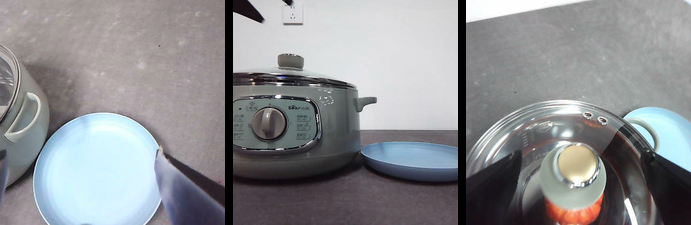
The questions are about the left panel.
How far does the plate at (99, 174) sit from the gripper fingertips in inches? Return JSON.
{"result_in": 11.6}
